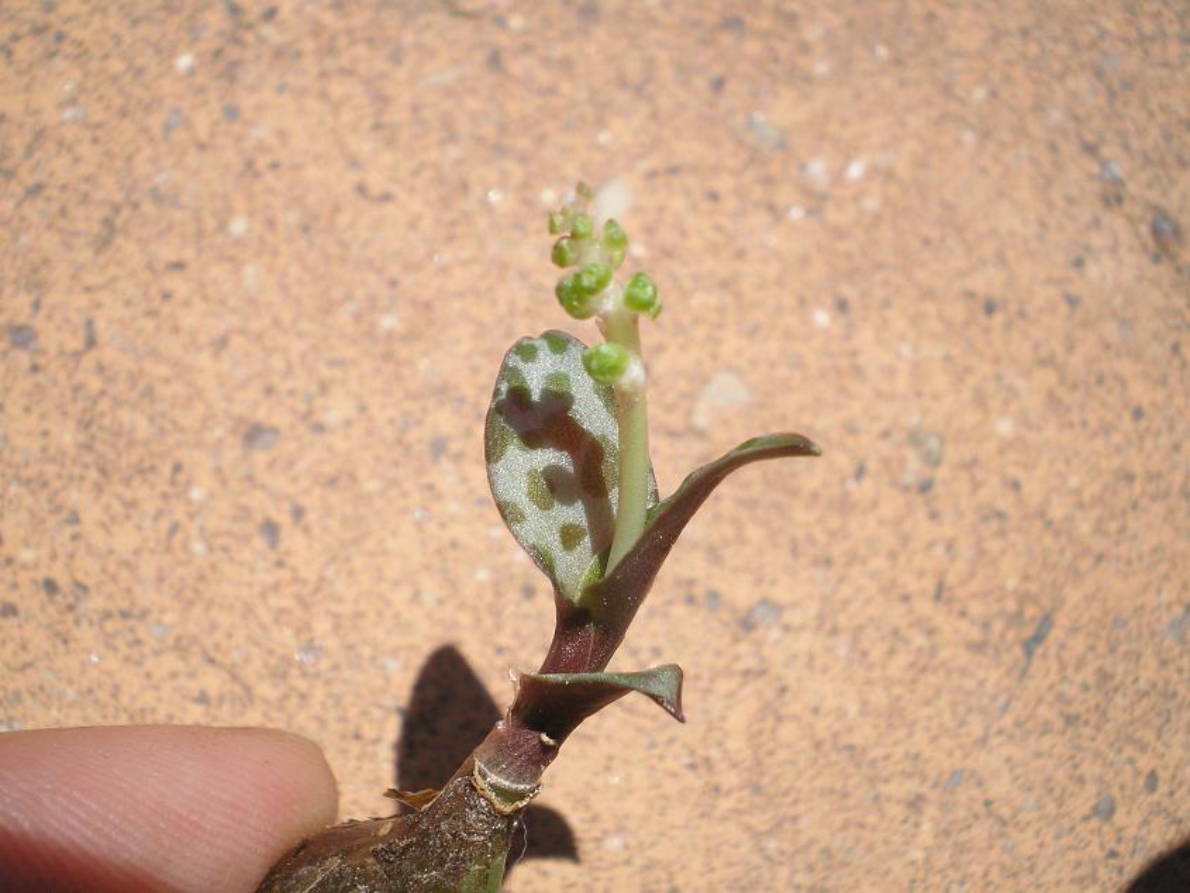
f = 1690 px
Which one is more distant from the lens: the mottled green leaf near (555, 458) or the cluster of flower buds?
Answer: The mottled green leaf
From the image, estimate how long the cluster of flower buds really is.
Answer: About 0.014 meters
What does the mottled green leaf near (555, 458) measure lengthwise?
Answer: About 0.021 meters
